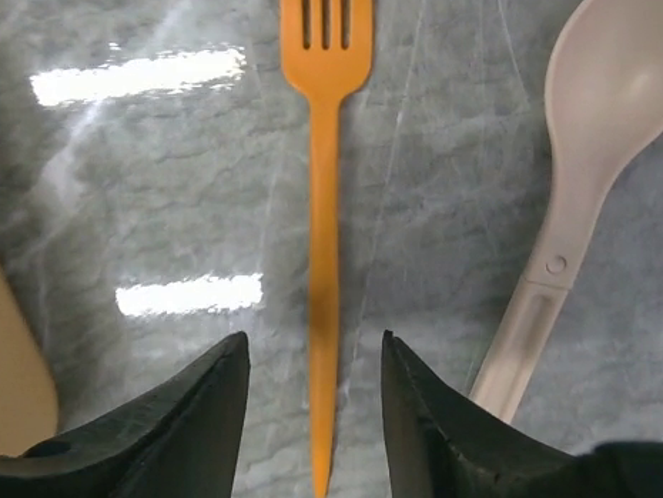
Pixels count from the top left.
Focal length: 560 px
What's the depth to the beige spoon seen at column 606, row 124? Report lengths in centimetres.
13.5
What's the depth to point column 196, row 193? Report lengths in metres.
0.159
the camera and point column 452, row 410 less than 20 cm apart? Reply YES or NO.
YES
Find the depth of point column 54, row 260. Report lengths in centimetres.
16.9
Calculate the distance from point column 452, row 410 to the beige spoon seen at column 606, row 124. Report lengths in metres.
0.085
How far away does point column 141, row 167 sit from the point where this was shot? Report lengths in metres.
0.158
